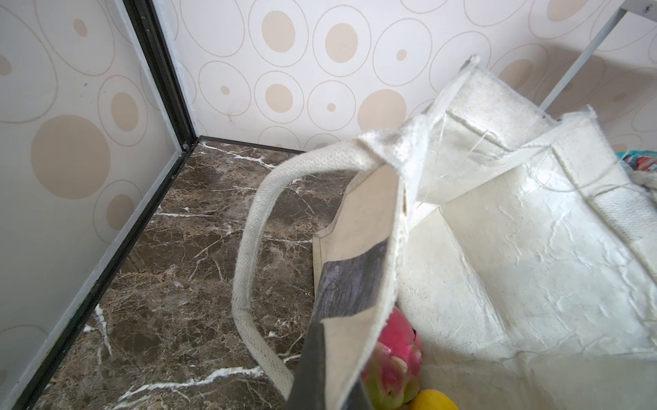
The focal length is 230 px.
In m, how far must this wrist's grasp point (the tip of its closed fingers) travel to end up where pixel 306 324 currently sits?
0.247

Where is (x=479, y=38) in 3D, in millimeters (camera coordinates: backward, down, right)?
(-398, -271, 266)

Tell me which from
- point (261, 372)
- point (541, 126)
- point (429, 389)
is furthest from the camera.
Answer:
point (261, 372)

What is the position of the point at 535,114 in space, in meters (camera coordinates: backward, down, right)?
(-0.144, -0.054, 0.132)

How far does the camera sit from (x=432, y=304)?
301 millimetres

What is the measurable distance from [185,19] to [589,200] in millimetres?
576

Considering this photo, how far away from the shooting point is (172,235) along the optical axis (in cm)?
36.7

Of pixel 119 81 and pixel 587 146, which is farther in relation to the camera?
pixel 119 81

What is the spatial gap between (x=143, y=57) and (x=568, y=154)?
1.954 ft

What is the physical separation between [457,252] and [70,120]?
527mm

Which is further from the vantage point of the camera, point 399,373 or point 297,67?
point 297,67

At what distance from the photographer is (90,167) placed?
33.5 centimetres

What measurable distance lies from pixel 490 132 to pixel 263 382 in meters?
0.327

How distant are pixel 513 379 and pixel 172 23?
66.7cm

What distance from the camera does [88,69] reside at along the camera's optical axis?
1.039ft

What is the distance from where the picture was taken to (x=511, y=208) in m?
0.231

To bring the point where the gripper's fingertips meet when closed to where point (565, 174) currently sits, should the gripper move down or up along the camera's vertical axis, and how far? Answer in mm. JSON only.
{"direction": "up", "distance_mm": 75}

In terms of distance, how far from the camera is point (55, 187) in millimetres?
292

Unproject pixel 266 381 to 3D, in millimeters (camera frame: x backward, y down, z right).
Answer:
(-274, 196, -70)

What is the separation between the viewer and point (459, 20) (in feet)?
1.247

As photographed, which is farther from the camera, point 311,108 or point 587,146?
point 311,108

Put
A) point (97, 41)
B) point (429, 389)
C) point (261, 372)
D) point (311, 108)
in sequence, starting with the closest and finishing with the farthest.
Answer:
point (429, 389) < point (261, 372) < point (97, 41) < point (311, 108)

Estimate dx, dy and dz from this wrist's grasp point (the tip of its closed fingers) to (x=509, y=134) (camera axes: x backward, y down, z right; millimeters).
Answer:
(-63, -96, 126)

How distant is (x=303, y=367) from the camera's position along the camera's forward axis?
0.068 m

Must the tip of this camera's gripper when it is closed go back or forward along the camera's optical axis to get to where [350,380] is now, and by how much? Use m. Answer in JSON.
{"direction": "back", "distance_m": 0.037}

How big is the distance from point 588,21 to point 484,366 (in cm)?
52.5

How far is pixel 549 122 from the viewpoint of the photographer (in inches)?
5.84
